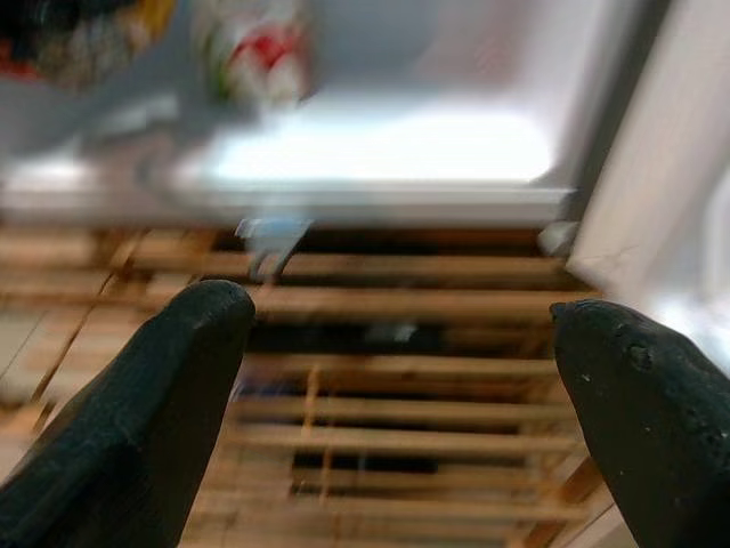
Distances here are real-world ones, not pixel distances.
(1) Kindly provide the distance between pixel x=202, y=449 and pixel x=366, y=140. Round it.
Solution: 0.27 metres
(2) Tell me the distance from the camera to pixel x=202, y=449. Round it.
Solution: 0.08 metres
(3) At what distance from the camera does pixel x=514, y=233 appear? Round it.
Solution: 0.28 metres
